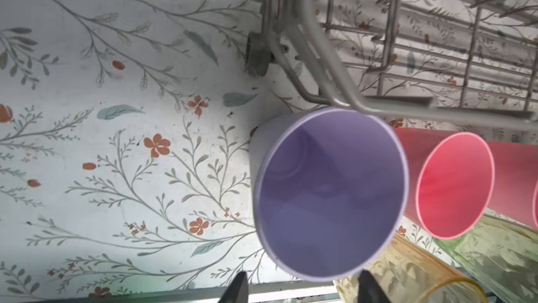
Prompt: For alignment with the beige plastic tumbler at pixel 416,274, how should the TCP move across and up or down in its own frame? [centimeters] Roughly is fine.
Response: Right by 7 centimeters and down by 5 centimeters

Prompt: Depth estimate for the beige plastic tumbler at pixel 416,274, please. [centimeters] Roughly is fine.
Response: Roughly 16 centimeters

